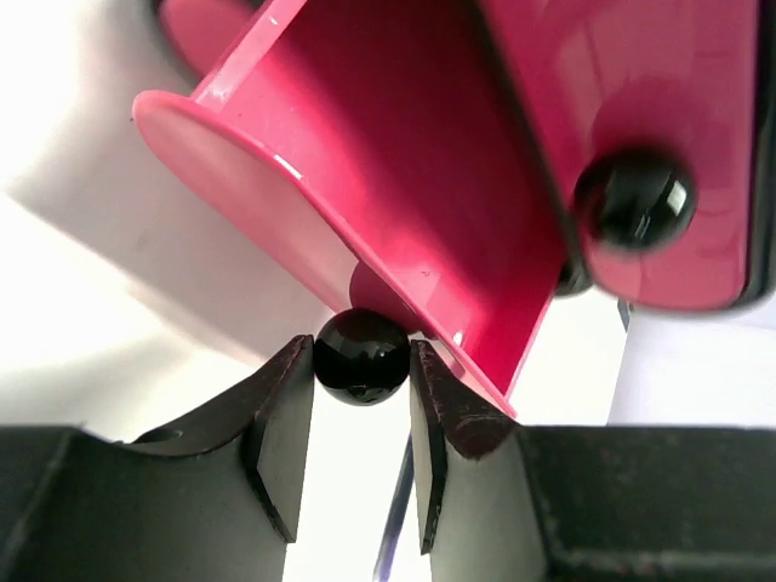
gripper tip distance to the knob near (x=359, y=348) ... 8 millimeters
